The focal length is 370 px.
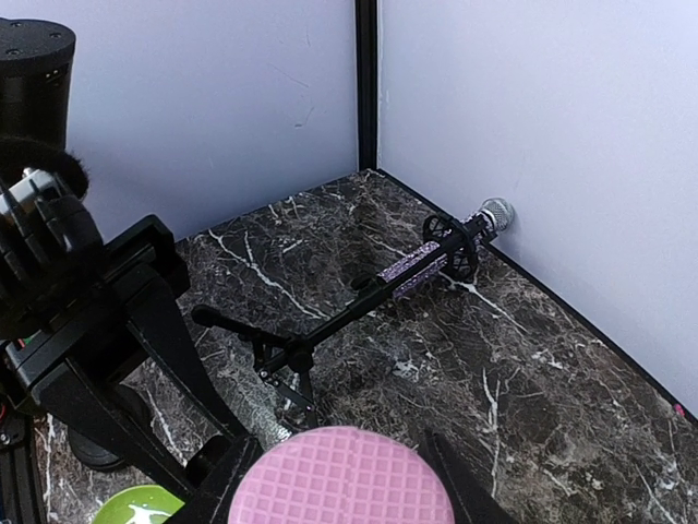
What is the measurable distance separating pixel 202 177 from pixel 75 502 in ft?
1.763

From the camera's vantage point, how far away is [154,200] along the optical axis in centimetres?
58.9

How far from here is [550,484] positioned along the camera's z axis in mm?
293

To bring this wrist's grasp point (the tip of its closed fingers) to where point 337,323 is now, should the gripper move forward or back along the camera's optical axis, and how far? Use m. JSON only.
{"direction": "forward", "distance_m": 0.270}

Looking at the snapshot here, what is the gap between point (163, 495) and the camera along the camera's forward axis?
0.948 ft

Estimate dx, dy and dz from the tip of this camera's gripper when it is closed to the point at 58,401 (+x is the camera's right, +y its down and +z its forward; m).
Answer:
(-0.099, -0.003, 0.007)

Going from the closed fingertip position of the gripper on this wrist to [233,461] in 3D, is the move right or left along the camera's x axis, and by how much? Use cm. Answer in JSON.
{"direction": "left", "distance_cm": 2.7}

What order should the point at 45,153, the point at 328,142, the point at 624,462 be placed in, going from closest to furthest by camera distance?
the point at 45,153, the point at 624,462, the point at 328,142

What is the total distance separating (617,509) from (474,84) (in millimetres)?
573

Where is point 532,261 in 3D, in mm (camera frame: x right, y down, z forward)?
(297, -2, 520)

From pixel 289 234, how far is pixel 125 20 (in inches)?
16.85

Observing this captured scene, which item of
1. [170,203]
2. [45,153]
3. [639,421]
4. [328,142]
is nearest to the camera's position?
[45,153]

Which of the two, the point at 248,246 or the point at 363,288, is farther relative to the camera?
the point at 248,246

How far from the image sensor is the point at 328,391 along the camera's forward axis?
1.301ft

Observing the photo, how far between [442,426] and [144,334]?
328 millimetres

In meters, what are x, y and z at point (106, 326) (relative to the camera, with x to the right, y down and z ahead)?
(-0.088, 0.024, 0.122)

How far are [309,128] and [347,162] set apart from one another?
132mm

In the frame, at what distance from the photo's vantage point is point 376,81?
0.666 m

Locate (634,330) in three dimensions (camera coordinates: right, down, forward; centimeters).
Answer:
(39.9, 9.1, 39.1)

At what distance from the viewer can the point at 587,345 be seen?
411 millimetres

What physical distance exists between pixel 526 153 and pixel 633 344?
307 millimetres

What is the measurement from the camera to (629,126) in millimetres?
312

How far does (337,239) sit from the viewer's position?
0.587 meters

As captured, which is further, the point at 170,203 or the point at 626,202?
the point at 170,203

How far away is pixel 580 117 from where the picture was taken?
0.364m

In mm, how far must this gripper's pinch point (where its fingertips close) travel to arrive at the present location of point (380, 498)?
42

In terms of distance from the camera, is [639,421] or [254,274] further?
[254,274]
